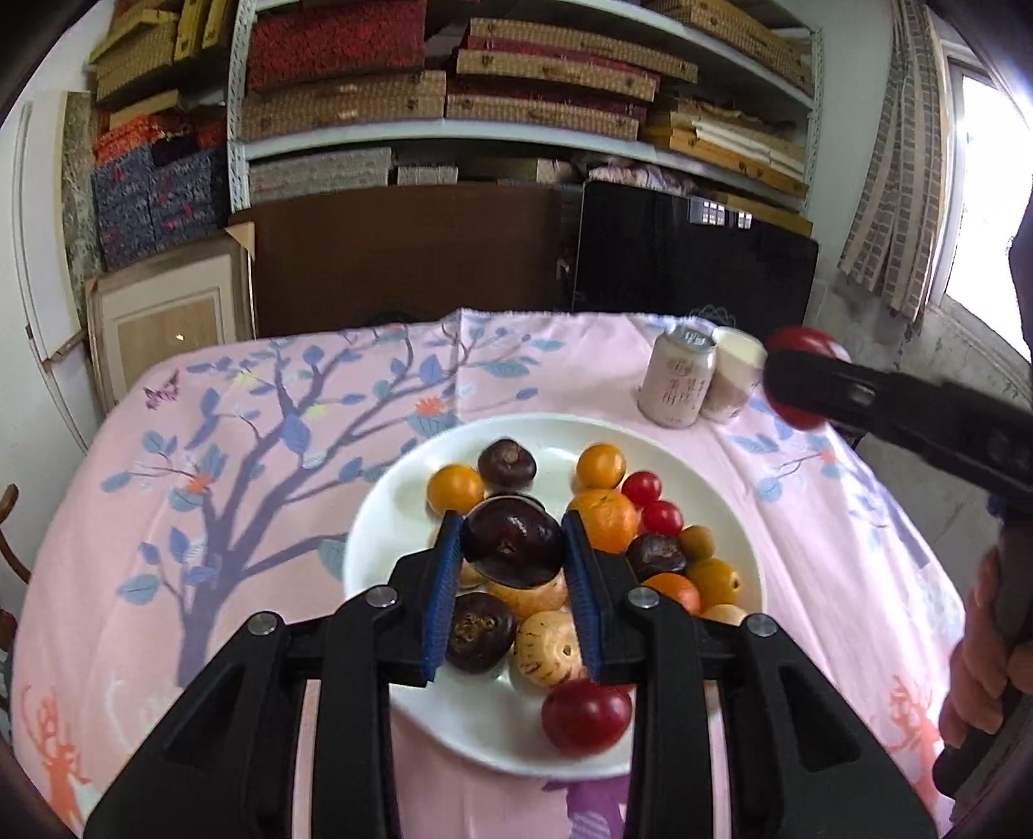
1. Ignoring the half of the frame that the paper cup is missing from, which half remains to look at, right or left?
right
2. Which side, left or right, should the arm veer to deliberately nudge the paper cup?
right
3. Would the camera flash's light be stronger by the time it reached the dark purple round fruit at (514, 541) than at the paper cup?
yes
